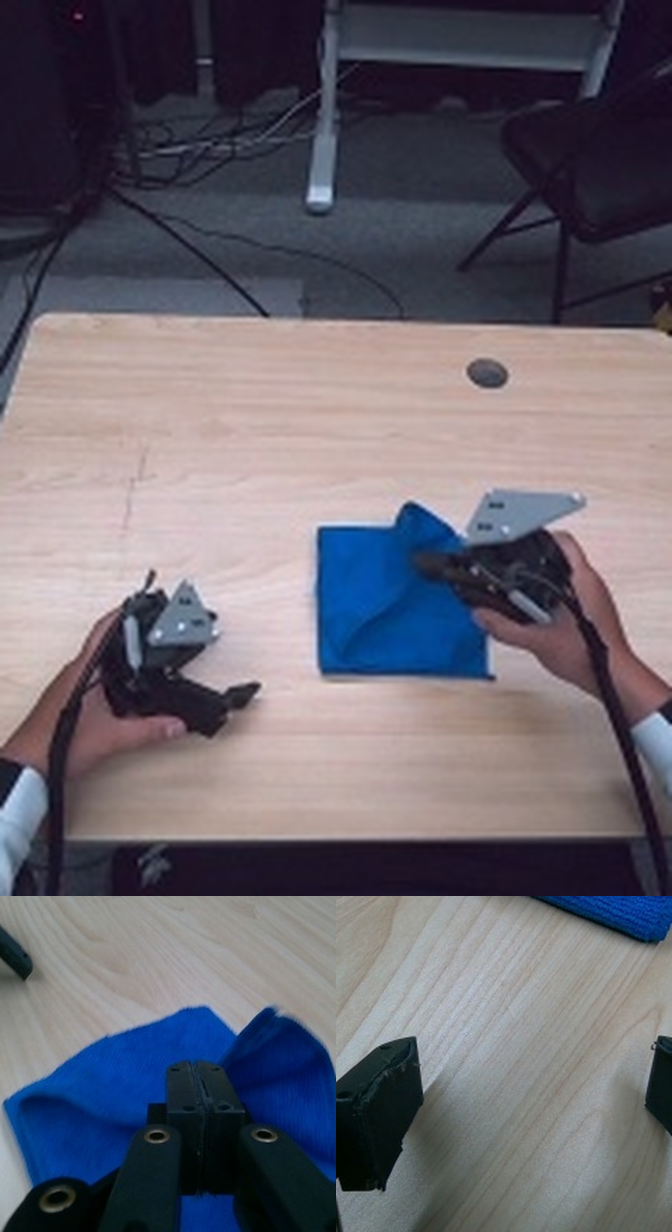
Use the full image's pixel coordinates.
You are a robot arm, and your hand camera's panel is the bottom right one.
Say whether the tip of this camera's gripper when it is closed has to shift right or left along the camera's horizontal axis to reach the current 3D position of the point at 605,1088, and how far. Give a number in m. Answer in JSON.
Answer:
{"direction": "right", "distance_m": 0.021}

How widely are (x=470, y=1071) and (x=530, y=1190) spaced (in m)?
0.04

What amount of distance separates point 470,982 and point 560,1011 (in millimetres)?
38

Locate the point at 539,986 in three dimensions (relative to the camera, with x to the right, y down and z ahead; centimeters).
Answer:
(1.4, -3.1, 12.1)

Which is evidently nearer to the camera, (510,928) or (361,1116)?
(361,1116)

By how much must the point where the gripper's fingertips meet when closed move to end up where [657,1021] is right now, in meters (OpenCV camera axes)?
(0.044, -0.018, 0.001)

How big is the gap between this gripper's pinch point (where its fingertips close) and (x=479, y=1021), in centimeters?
2.9

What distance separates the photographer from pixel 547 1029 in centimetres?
11.3

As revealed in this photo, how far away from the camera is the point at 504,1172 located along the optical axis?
92mm

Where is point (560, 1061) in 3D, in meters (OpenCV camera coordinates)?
(0.020, -0.001, 0.107)

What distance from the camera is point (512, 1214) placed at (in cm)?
8.7

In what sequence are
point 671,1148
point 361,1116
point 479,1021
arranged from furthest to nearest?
point 479,1021 > point 671,1148 > point 361,1116

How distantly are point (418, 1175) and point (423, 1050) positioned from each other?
43 mm

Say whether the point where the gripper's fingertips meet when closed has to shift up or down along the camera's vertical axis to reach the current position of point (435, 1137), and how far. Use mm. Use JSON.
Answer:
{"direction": "down", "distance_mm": 21}

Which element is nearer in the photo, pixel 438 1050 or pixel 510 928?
pixel 438 1050

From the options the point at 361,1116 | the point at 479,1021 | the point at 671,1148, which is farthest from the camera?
the point at 479,1021

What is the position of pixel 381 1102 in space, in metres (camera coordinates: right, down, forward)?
(-0.027, 0.008, 0.067)

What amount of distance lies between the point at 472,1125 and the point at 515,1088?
1.9cm

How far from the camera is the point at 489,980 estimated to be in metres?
0.12

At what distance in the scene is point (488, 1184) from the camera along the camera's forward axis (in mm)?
91

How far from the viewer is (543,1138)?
0.10 metres

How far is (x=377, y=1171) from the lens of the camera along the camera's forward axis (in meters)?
0.06

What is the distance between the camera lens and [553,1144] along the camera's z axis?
3.74 inches

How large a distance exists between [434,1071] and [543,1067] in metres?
0.04

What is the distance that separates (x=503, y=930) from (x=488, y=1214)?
113mm

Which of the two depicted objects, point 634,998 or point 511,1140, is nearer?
point 511,1140

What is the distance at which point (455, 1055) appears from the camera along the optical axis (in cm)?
10.9
